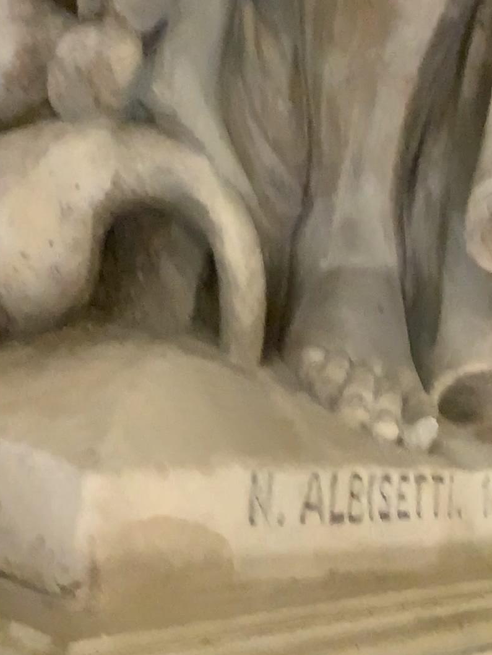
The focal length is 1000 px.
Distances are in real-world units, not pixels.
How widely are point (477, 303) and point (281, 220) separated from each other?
1.19 feet

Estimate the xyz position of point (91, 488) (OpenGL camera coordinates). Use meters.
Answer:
(-0.14, -0.15, -0.90)

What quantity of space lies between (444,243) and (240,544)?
1.92 feet

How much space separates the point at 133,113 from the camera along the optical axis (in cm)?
139

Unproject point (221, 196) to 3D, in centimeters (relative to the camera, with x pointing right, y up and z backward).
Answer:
(-3, 18, -135)

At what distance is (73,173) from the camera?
4.36 feet

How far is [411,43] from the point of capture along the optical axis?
131cm

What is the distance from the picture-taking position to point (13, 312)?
4.43 ft

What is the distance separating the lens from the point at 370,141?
4.62 ft

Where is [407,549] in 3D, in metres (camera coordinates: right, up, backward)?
(0.20, -0.28, -1.25)

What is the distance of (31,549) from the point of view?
949 millimetres

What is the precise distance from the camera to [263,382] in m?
1.33

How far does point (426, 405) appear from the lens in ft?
4.45

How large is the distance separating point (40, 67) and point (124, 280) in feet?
1.07

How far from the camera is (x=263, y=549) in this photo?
1.07 meters
